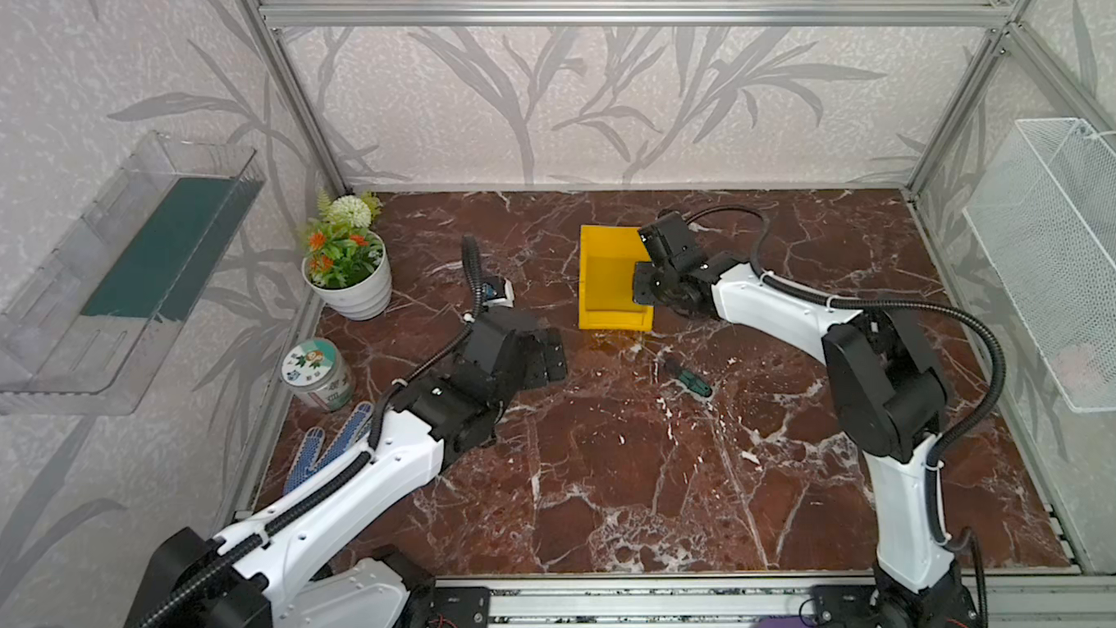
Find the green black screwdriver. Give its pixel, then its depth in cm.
(697, 381), 94.3 cm
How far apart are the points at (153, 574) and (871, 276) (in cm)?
106.9
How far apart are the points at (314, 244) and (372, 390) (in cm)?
24.7
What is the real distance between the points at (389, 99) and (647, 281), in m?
0.596
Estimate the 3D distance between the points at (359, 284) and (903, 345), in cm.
77.0
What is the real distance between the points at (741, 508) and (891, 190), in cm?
74.7
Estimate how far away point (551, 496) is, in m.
0.853
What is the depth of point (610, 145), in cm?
120.3
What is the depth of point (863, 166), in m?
1.249
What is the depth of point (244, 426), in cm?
95.7
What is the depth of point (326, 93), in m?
1.100
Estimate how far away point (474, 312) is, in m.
1.050
